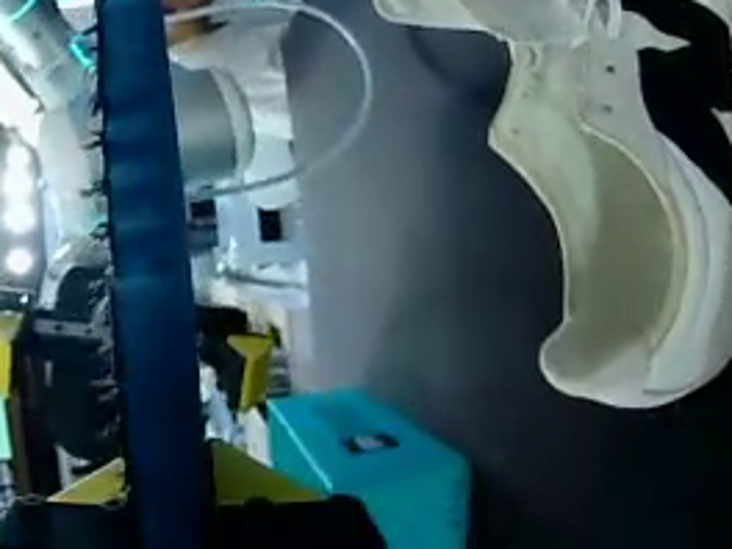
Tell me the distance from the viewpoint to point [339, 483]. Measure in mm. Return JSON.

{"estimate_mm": 513}

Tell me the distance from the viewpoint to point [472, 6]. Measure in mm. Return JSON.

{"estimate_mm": 182}

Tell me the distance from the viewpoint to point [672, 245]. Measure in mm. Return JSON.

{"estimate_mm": 222}

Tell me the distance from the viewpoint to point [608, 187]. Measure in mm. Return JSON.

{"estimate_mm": 267}

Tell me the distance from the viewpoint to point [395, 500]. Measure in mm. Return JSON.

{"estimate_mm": 519}

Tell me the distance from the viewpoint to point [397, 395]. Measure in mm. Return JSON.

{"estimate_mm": 723}

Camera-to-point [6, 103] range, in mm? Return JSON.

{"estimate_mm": 4932}

